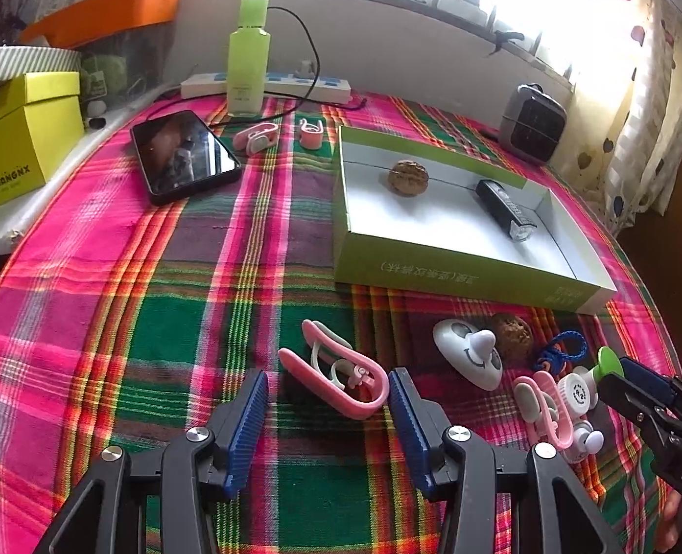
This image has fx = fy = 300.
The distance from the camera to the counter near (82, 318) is 11.7 centimetres.
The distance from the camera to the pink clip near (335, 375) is 11.9 centimetres.
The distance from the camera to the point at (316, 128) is 27.1 centimetres.
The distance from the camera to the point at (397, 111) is 42.5 centimetres.
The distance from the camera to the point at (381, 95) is 48.2 centimetres.
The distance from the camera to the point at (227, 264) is 16.0 centimetres.
